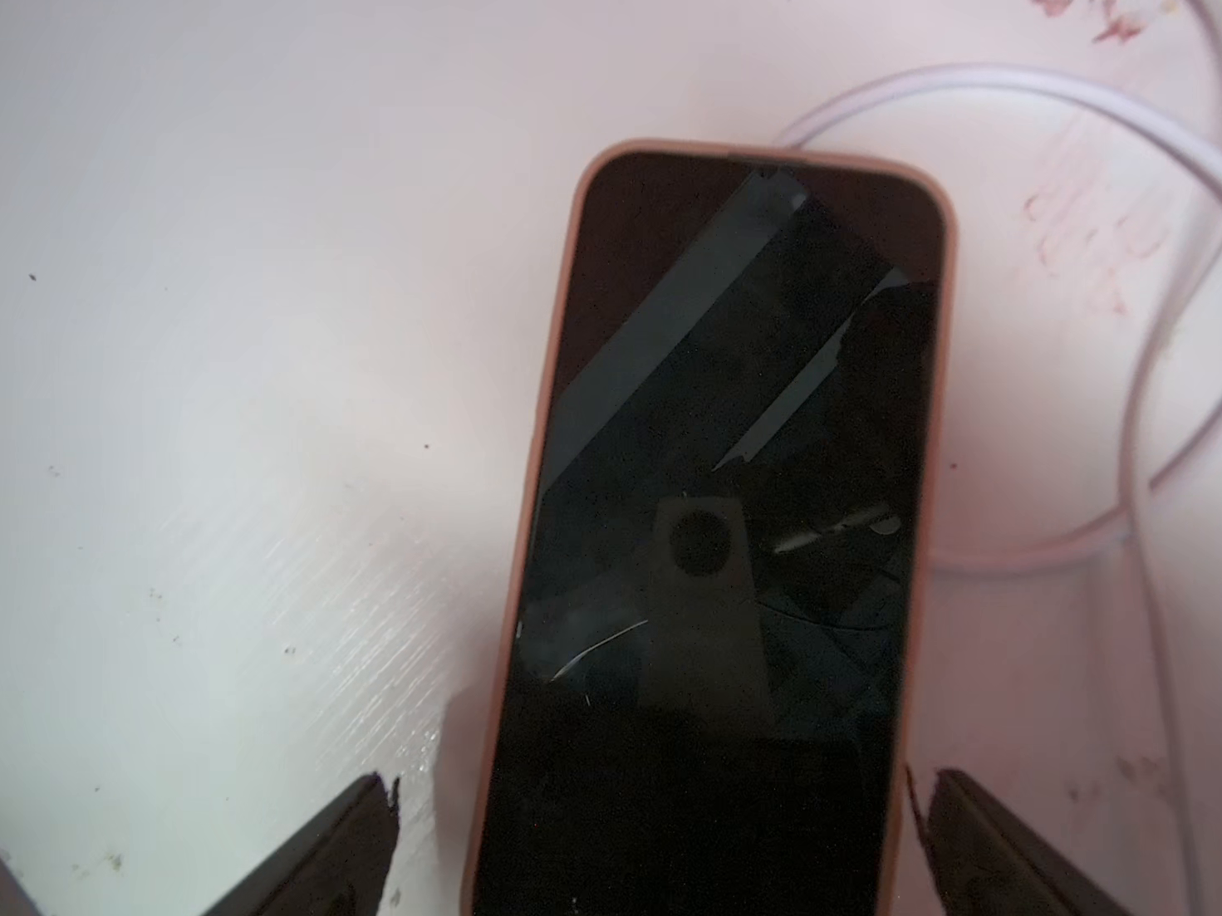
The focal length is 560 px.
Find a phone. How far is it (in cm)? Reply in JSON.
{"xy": [680, 853], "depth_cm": 9.7}
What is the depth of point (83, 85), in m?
0.133
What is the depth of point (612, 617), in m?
0.101
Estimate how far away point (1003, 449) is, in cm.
11.1
